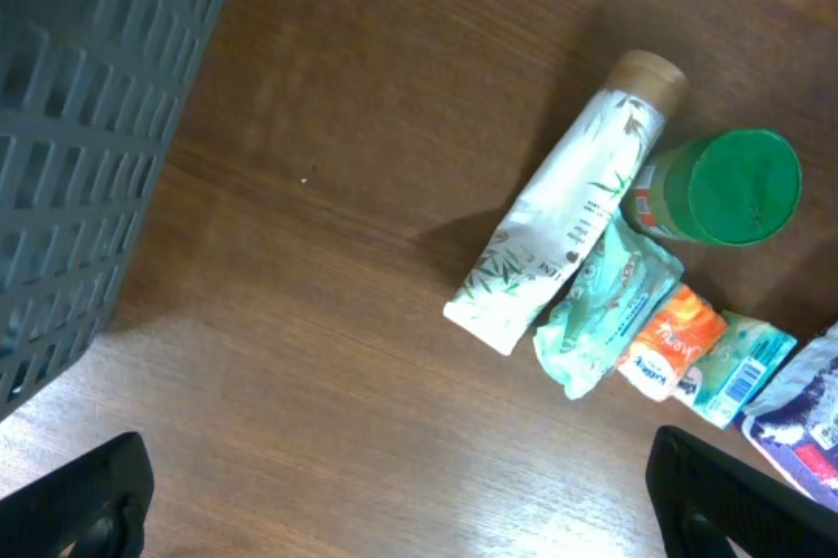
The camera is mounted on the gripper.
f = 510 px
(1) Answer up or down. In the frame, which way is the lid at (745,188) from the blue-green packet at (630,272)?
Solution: up
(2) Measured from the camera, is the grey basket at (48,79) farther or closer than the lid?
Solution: closer
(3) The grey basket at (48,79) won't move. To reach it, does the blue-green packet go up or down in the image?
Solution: up
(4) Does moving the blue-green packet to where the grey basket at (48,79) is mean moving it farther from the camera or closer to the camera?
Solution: closer
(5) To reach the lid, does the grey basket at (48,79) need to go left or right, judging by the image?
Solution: right
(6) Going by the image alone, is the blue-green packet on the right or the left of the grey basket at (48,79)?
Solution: right
